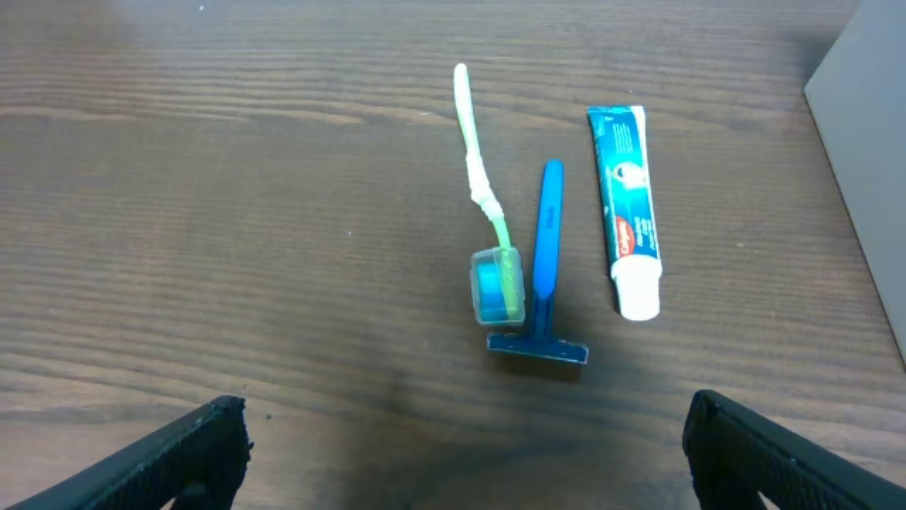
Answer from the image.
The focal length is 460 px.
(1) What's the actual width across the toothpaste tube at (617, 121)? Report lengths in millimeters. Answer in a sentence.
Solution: The toothpaste tube at (617, 121) has a width of 22 mm.
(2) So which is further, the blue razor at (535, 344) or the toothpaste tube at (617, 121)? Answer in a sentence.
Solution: Checking the blue razor at (535, 344) against the toothpaste tube at (617, 121), the farther from the camera turns out to be the toothpaste tube.
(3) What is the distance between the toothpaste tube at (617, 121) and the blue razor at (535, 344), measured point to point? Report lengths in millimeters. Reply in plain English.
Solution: Straight-line distance, the toothpaste tube at (617, 121) to the blue razor at (535, 344): 140 mm.
